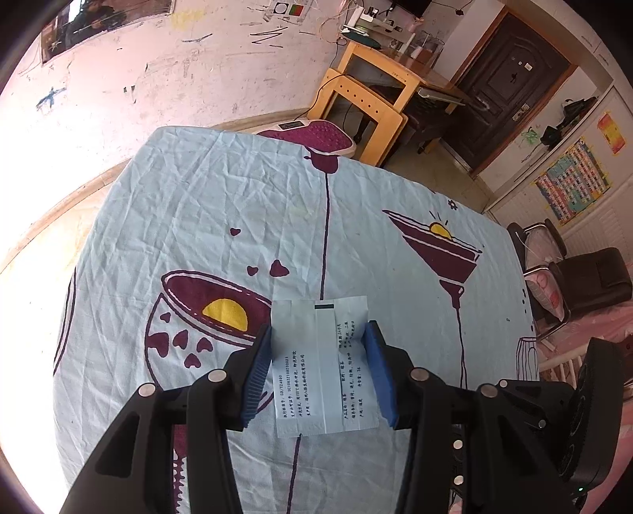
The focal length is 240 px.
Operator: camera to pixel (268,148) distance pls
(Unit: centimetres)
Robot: 23.0 cm.
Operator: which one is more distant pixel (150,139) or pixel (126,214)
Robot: Pixel (150,139).
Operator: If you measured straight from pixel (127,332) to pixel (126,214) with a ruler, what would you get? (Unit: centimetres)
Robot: 9.8 cm.
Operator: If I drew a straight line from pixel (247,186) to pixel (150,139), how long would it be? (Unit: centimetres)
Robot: 13.9 cm.
